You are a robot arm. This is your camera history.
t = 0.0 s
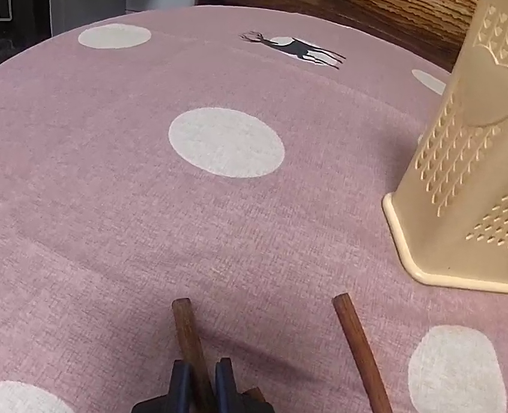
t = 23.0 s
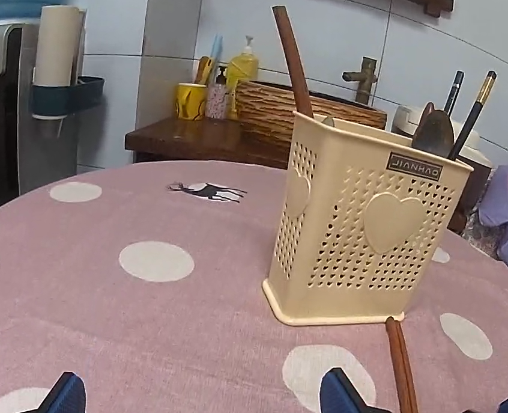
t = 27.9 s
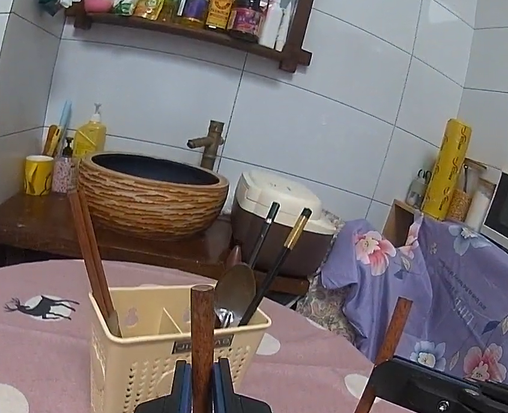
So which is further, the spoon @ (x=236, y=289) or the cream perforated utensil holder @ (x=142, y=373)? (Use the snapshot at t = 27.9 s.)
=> spoon
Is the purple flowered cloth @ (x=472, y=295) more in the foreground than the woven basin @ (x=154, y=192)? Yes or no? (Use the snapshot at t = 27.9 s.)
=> No.
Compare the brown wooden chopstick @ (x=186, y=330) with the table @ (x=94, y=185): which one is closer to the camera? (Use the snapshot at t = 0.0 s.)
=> brown wooden chopstick
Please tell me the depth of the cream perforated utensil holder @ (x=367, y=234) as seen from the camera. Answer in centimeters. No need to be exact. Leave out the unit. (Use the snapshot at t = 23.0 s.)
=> 26
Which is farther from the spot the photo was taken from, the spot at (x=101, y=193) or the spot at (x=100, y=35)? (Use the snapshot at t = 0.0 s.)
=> spot at (x=100, y=35)
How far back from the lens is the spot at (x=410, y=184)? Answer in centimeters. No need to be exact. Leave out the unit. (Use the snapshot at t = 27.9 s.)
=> 138
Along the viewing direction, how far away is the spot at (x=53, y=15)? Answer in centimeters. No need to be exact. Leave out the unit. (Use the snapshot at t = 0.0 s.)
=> 51
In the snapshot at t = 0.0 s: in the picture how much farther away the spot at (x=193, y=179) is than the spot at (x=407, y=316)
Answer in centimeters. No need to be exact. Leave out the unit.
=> 3
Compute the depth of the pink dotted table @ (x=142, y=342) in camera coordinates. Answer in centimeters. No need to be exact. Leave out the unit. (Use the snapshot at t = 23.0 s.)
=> 23
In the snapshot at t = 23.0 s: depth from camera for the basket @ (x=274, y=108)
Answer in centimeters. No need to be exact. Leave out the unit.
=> 78
